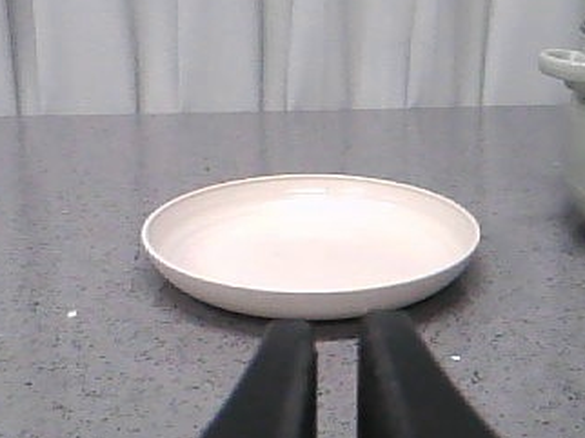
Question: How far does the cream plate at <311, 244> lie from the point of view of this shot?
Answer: From the viewpoint of this photo, the cream plate at <311, 244> is 564 mm away.

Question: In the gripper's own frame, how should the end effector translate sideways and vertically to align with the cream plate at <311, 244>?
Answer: In the gripper frame, pointing the fingers straight at the cream plate at <311, 244> calls for a shift of 7 mm left and 191 mm down.

